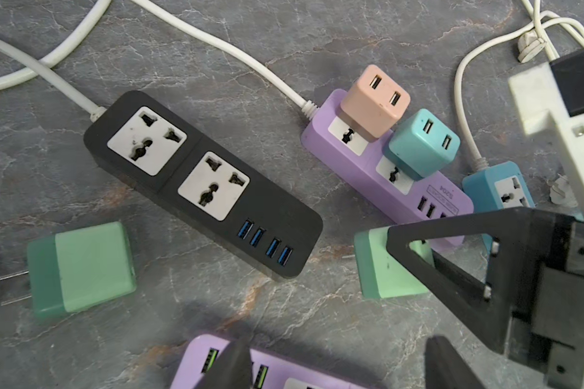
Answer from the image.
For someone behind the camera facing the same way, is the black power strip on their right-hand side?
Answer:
no
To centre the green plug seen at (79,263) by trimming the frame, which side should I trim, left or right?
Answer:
right
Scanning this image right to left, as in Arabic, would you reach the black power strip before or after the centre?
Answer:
after
